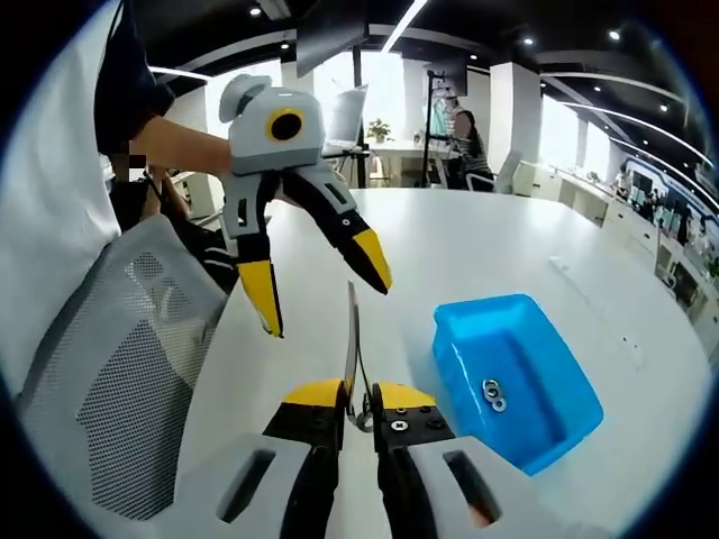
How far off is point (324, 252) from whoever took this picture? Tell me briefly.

Close to 0.395 metres.

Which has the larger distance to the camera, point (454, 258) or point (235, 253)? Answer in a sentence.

Point (454, 258) is the more distant one.

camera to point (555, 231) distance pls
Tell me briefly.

0.492 metres, roughly.

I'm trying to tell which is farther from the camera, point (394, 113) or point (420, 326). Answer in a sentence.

Point (394, 113) is farther.

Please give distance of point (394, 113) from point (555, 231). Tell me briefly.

About 3.762 metres apart.

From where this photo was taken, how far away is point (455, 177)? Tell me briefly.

Maybe 2.146 metres.

